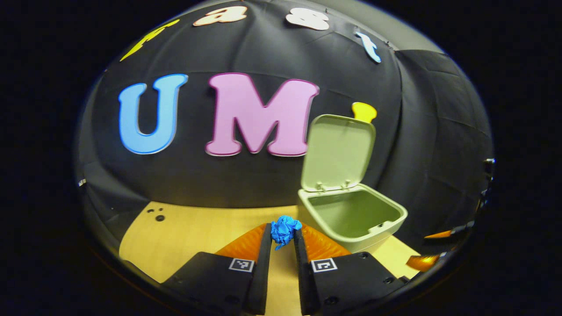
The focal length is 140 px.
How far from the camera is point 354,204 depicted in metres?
0.368

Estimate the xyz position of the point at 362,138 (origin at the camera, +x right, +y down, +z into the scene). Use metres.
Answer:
(0.206, -0.065, 0.309)

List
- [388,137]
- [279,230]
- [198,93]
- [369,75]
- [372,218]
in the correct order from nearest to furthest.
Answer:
[279,230] < [372,218] < [198,93] < [369,75] < [388,137]

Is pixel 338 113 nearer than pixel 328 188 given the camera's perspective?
No

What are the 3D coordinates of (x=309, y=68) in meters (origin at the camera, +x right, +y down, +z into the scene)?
(0.105, -0.384, 0.398)

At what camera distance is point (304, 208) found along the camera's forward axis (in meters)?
0.277

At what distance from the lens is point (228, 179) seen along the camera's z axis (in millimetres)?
505

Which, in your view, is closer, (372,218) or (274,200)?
(372,218)

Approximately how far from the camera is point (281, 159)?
517 millimetres

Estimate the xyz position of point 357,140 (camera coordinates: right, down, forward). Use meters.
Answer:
(0.190, -0.059, 0.308)

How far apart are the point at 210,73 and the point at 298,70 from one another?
0.996 ft

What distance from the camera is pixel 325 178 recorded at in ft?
1.066

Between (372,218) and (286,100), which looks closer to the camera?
(372,218)

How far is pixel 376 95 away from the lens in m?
0.500

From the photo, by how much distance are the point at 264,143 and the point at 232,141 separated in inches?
4.36

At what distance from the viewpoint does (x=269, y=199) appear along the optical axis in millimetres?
602

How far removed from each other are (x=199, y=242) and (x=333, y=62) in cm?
92.9

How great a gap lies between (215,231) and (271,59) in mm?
753

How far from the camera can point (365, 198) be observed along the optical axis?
0.332 metres

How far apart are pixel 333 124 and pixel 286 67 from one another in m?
0.309

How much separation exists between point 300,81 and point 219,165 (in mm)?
442

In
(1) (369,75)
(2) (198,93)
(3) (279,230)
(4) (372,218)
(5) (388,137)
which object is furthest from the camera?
(5) (388,137)

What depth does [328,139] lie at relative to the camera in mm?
291
